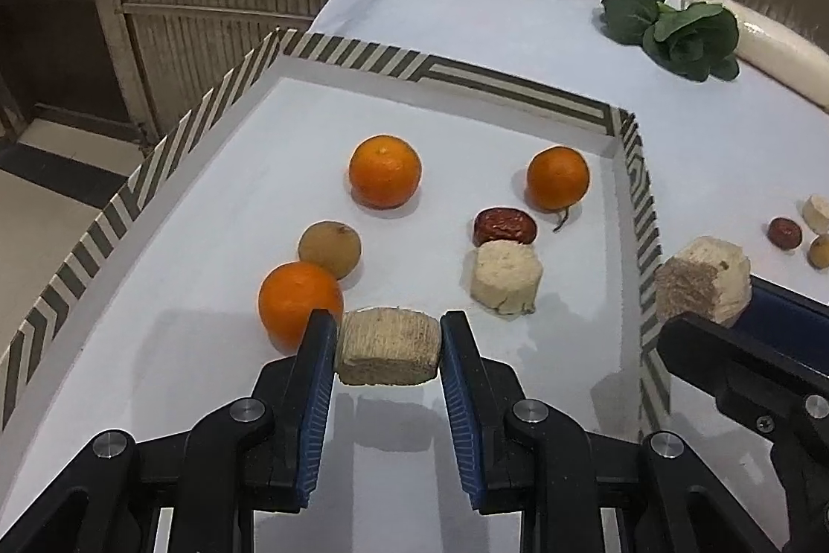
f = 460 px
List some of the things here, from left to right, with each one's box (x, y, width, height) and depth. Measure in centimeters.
1. brown longan fruit: [298, 221, 64, 59], 17.8 cm
2. dried red date: [473, 207, 64, 39], 19.9 cm

